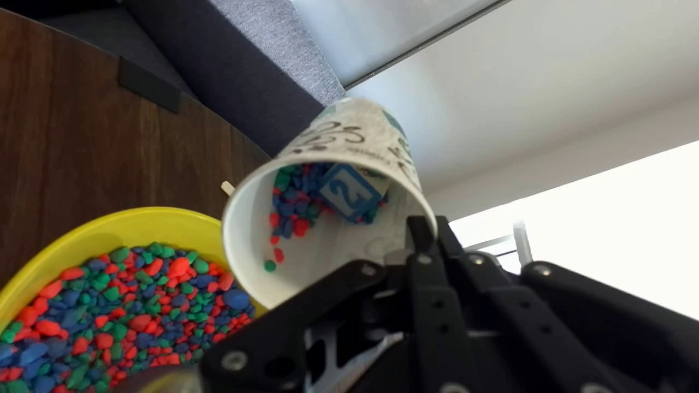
How far is pixel (163,338) located from the cup seen at (349,137)?
Roughly 15.9 centimetres.
Farther one, pixel (80,333) or pixel (366,49)?
The farther one is pixel (366,49).
Give a pixel on the yellow bowl, and its distance along the optical axis in cm.
(136,221), 19.6 centimetres
